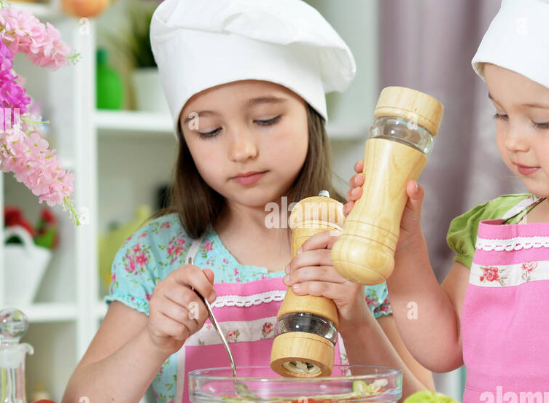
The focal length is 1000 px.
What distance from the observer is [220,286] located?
4.77 ft

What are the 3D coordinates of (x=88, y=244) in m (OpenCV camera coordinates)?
(-0.45, 0.11, 2.46)

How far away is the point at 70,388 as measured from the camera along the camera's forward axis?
130 centimetres

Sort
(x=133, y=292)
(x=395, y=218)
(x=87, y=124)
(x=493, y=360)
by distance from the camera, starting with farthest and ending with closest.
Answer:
(x=87, y=124), (x=133, y=292), (x=493, y=360), (x=395, y=218)

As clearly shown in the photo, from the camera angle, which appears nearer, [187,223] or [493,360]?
[493,360]

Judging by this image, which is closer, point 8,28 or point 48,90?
point 8,28

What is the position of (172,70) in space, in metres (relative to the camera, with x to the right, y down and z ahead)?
(-0.13, -0.17, 1.34)

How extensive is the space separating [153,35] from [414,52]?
1.42 m

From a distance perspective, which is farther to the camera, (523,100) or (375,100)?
(375,100)

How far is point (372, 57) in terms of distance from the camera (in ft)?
9.50

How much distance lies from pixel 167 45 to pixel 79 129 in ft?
3.71

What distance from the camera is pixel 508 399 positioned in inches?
44.6

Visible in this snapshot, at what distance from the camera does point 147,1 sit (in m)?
2.76

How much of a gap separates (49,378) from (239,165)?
1.42 meters

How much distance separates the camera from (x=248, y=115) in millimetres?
1318

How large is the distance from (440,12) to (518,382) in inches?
64.9

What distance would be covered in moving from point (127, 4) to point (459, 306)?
1.78m

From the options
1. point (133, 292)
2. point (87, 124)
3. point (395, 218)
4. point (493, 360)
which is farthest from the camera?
point (87, 124)

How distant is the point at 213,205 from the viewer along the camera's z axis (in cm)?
151

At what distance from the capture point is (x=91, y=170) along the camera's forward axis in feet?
8.04

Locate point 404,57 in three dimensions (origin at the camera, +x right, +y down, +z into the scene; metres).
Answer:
(0.35, -0.39, 2.69)

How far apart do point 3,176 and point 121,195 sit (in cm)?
47

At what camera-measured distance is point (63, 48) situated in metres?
1.02
